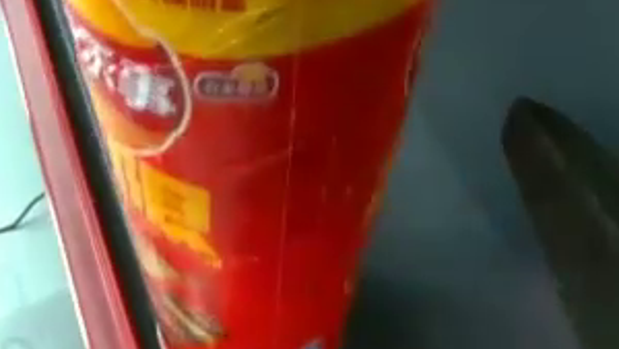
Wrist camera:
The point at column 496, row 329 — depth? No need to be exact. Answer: roughly 10 in
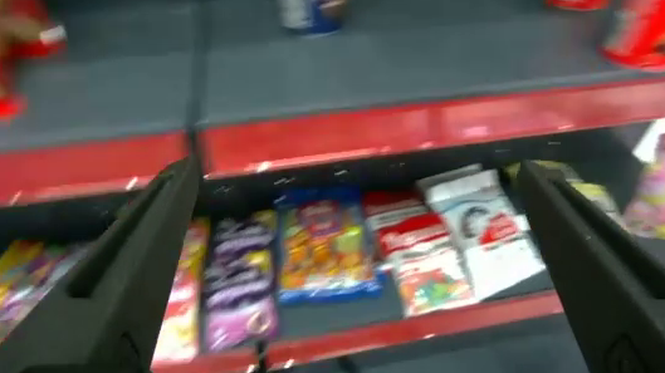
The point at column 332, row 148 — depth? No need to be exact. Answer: roughly 14 in
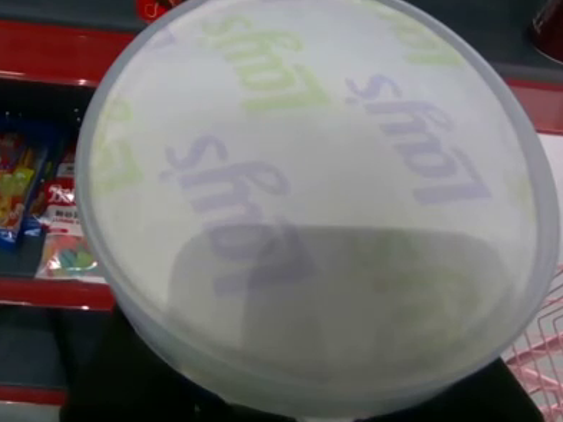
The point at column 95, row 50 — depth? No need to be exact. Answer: roughly 13 in
